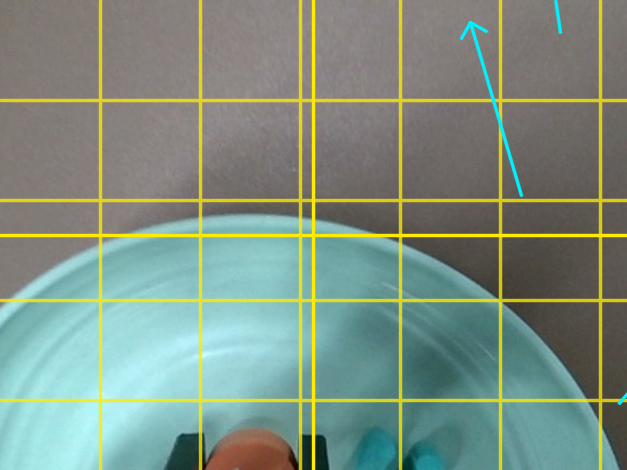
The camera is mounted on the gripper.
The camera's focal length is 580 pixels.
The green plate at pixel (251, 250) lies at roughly 6.0 in from the camera.
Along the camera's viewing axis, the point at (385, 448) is 6.5 in out.
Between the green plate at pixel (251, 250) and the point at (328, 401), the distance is 2.0 in.
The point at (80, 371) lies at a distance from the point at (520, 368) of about 4.8 in.
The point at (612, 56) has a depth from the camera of 6.6 in.
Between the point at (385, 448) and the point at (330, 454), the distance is 0.7 in.
